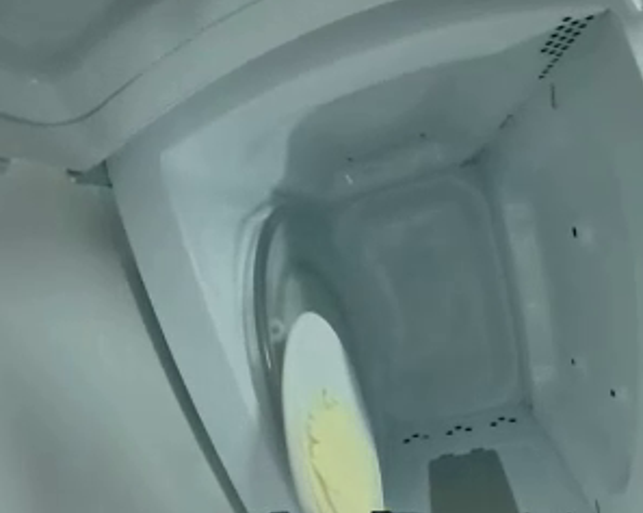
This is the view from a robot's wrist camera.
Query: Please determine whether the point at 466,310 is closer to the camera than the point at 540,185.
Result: no
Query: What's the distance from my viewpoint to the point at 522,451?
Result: Looks like 23.5 cm.
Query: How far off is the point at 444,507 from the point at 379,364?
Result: 16.1 cm or so.
